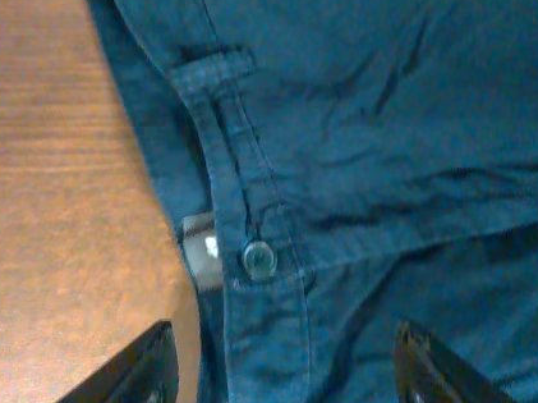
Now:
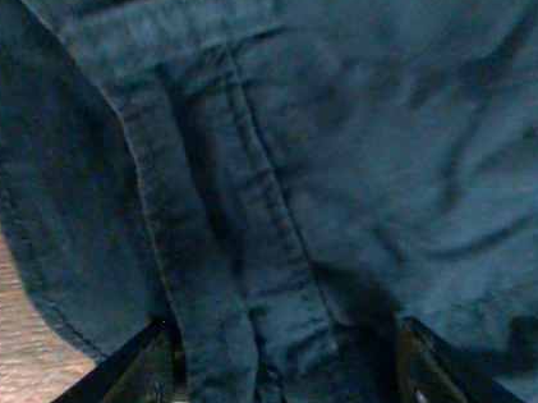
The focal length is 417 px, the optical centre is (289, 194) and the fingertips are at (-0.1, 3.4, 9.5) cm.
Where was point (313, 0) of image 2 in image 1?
[269, 58]
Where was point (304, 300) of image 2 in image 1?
[266, 187]
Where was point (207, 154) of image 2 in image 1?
[225, 121]
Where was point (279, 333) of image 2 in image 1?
[255, 202]
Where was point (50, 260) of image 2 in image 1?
[164, 177]
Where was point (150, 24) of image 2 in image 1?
[201, 70]
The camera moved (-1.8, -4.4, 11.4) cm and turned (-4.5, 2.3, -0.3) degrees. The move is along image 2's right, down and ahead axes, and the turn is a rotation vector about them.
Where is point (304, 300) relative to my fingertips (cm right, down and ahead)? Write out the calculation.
Same point in image 1: (266, 187)
Lens distortion: small
Corrected for the turn = (266, 187) rotated by (4.5, -2.3, 0.3) degrees = (249, 154)
Shift in y = 154 − 300 = -146 px
Pixels from centre = 154 − 194 = -40 px
Depth = (focal length × move down − pixels from centre × move ahead) ÷ shift = (417 × (-4.4) − (-40) × 11.4) ÷ (-146) = (-1834.8 − (-456)) ÷ (-146) = -1378.8 ÷ (-146) = 9.4 cm
Right of the camera = (x − centre x) × depth ÷ focal length = (304 − 289) × 9.4 ÷ 417 = 0.3 cm
Down from the camera = (y − centre y) × depth ÷ focal length = (300 − 194) × 9.4 ÷ 417 = 2.4 cm
Offset = (right, down, depth) − fingertips = (0.3, 2.4, 9.4) − (-0.1, 3.4, 9.5) = (0.4, -1.0, -0.1) cm
Between the fingers? yes
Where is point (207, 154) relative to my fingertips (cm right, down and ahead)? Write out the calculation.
Same point in image 1: (225, 121)
Lens distortion: small
Corrected for the turn = (225, 121) rotated by (4.5, -2.3, 0.3) degrees = (207, 86)
Shift in y = 86 − 154 = -68 px
Pixels from centre = 86 − 194 = -108 px
Depth = (focal length × move down − pixels from centre × move ahead) ÷ shift = (417 × (-4.4) − (-108) × 11.4) ÷ (-68) = (-1834.8 − (-1231.2)) ÷ (-68) = -603.6 ÷ (-68) = 8.9 cm
Right of the camera = (x − centre x) × depth ÷ focal length = (207 − 289) × 8.9 ÷ 417 = -1.8 cm
Down from the camera = (y − centre y) × depth ÷ focal length = (154 − 194) × 8.9 ÷ 417 = -0.9 cm
Offset = (right, down, depth) − fingertips = (-1.8, -0.9, 8.9) − (-0.1, 3.4, 9.5) = (-1.7, -4.3, -0.6) cm
Between the fingers? no
